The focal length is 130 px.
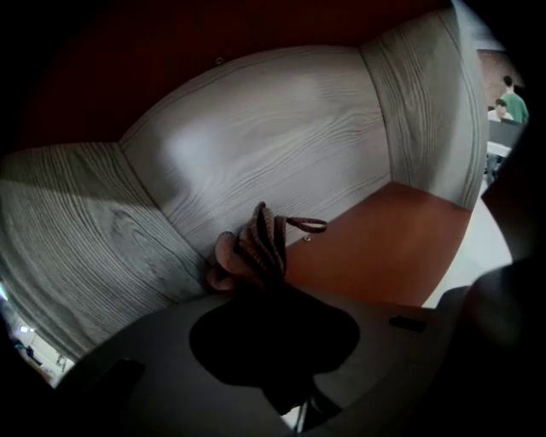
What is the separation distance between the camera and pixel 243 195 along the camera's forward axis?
5.12 inches

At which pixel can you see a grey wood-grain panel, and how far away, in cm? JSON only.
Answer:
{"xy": [273, 145], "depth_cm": 11.6}

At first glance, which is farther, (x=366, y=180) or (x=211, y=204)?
(x=366, y=180)

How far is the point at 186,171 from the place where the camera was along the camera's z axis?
0.344 ft

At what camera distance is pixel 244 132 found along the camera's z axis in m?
0.104

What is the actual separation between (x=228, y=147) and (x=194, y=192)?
0.055 meters

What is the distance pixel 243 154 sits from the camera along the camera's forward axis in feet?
0.370

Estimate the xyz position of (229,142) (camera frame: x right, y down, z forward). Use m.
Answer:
(-0.041, -0.069, 0.105)

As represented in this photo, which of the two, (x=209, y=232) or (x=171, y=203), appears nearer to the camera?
(x=171, y=203)

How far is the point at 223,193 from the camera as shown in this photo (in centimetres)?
12.4

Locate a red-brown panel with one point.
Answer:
(384, 248)

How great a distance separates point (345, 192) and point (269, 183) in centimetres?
10.5

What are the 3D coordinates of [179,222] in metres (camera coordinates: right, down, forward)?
(-0.102, 0.005, 0.122)

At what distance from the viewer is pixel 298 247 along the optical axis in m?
0.156

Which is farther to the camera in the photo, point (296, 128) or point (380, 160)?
point (380, 160)

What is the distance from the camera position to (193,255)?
13.6 centimetres

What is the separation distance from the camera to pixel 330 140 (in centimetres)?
12.6

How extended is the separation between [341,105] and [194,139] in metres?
0.162

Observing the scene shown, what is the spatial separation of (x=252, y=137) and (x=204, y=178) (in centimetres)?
6.0
